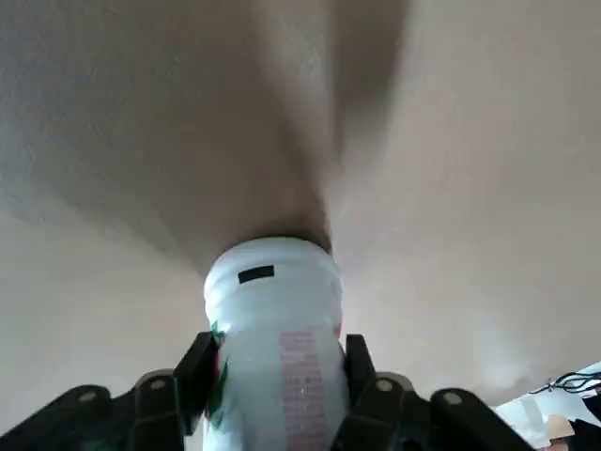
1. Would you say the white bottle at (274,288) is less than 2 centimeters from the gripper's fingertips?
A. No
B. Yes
A
